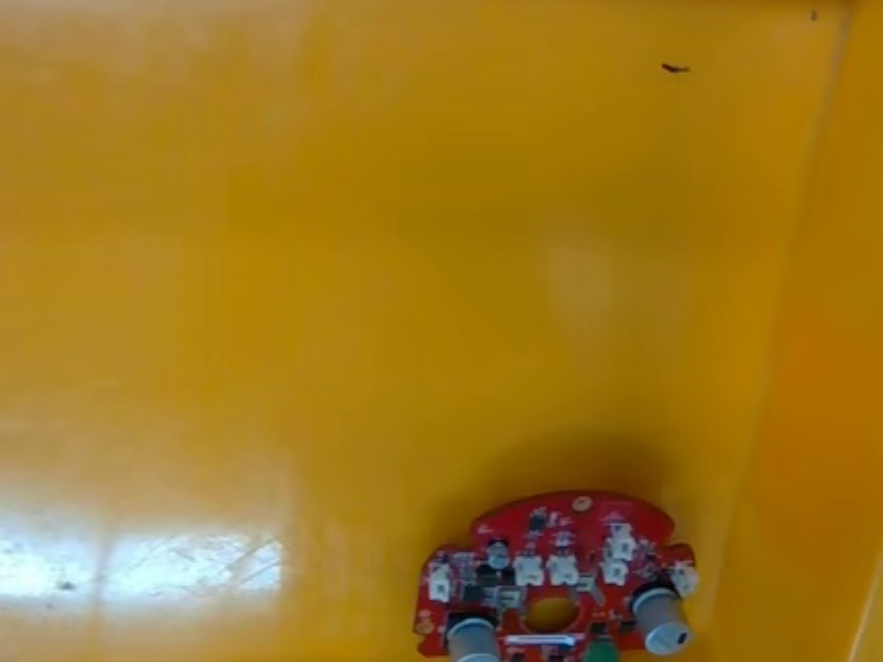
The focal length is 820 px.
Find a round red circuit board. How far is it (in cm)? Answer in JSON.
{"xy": [555, 600], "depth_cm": 27.1}
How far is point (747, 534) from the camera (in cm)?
27.2
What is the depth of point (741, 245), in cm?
23.9
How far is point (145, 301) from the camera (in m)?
0.217
